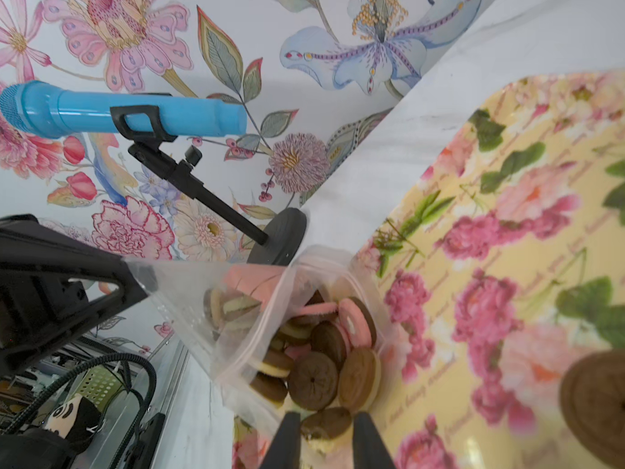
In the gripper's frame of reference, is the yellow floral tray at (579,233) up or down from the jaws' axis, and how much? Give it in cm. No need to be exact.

up 4 cm

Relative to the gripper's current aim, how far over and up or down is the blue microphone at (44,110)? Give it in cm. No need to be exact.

left 26 cm, up 8 cm

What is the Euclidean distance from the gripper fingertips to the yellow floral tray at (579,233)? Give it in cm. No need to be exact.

12 cm

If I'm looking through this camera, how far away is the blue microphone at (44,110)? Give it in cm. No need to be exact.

28 cm

